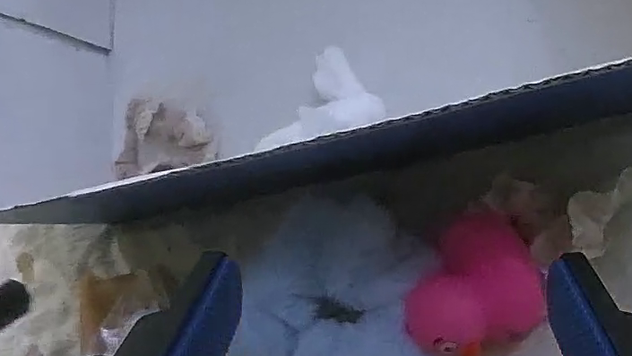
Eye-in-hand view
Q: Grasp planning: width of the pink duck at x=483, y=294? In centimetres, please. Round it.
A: about 5 cm
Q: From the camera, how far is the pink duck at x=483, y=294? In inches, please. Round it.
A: about 6 in
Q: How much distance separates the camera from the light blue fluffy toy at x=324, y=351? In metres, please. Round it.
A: about 0.18 m
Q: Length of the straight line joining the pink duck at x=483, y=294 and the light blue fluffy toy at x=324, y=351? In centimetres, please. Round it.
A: about 6 cm
